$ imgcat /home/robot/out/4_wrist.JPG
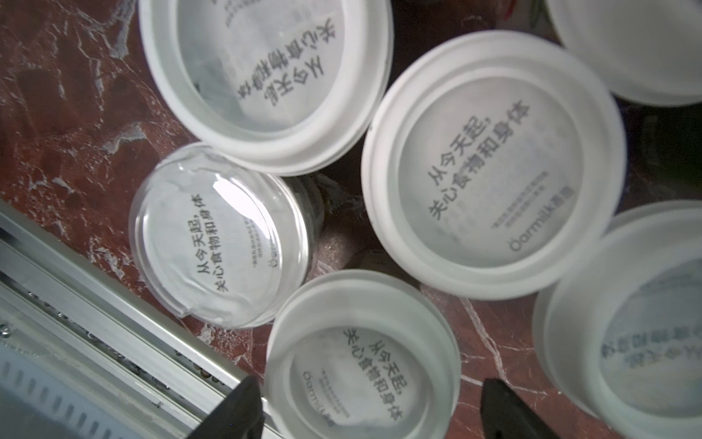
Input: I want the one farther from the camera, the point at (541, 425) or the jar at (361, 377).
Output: jar at (361, 377)
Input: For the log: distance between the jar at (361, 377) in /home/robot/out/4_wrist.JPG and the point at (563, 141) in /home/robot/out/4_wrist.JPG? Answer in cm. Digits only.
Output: 9.1
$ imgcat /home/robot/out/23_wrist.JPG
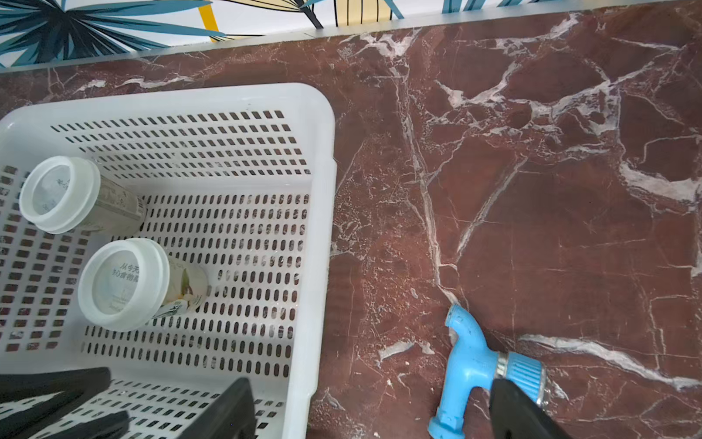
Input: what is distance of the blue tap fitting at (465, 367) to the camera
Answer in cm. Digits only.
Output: 22.3
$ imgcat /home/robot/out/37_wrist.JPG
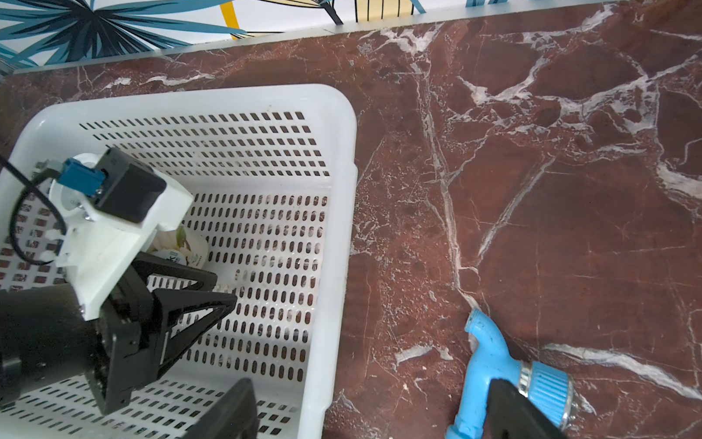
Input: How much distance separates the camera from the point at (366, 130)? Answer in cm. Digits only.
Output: 33.0
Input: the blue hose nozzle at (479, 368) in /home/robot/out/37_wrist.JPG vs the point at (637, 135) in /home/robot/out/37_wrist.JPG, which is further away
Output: point at (637, 135) in /home/robot/out/37_wrist.JPG
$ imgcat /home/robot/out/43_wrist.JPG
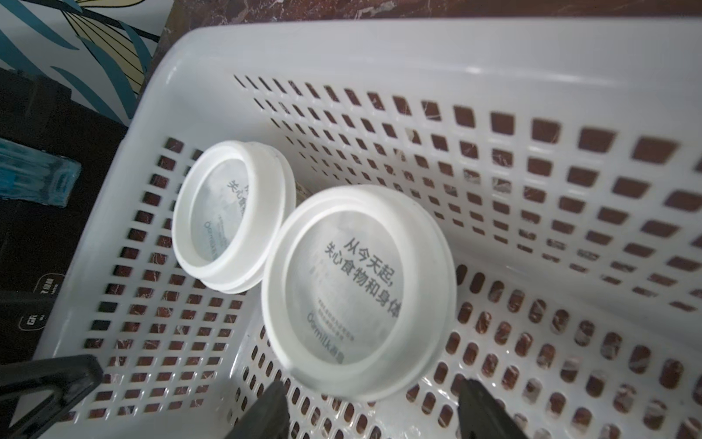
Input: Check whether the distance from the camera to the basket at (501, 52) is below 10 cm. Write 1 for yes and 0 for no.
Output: 1
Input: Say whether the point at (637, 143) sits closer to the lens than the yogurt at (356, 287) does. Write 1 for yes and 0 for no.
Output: 1
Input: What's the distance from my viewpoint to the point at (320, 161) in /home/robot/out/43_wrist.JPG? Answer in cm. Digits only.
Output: 18.4
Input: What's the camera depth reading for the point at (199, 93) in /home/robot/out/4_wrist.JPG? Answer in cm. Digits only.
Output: 9.3
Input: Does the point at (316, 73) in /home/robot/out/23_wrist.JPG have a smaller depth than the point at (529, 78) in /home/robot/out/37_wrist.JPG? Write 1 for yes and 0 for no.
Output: 0
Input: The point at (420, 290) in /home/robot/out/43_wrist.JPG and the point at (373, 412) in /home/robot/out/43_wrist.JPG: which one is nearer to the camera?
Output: point at (420, 290) in /home/robot/out/43_wrist.JPG
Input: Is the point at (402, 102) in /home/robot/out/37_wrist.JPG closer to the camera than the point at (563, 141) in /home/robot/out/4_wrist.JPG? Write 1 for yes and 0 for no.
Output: 0
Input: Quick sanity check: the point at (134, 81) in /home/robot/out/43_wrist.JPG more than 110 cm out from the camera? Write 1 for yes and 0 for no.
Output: 0
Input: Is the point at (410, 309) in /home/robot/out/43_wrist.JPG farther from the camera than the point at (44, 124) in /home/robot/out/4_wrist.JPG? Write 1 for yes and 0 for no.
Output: 0
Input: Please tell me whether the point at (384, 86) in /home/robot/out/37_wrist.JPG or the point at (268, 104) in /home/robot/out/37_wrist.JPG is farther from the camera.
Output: point at (384, 86) in /home/robot/out/37_wrist.JPG
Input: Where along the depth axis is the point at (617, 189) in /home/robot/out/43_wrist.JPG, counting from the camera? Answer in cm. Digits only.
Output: 7.2
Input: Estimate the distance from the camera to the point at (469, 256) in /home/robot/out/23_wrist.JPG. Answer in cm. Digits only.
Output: 26.8
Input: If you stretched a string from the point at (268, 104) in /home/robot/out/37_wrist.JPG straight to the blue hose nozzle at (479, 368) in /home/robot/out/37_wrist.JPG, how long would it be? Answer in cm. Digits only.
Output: 25.4
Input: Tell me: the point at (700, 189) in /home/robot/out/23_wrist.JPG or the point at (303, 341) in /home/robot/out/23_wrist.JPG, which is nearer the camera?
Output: point at (303, 341) in /home/robot/out/23_wrist.JPG
